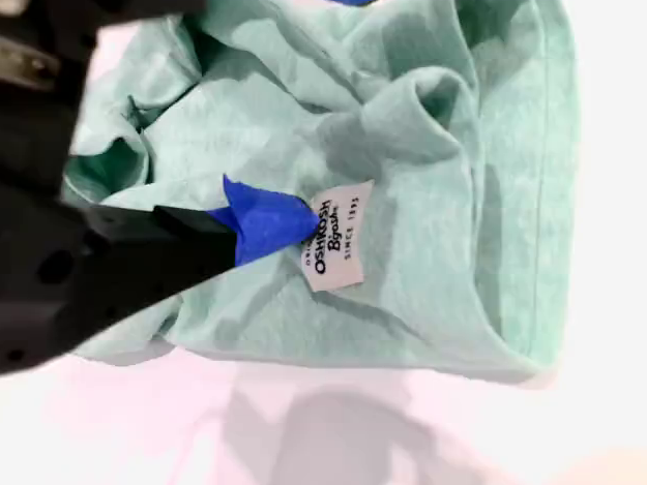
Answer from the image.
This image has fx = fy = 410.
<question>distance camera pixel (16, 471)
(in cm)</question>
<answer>20.4 centimeters</answer>
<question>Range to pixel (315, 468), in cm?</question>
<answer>11.3 centimeters</answer>
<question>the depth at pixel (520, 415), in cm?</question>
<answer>8.9 centimeters</answer>
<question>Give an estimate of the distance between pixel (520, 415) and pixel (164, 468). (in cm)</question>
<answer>12.5 centimeters</answer>
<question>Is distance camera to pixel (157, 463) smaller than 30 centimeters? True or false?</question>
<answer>True</answer>
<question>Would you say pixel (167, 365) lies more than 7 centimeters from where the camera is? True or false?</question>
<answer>True</answer>
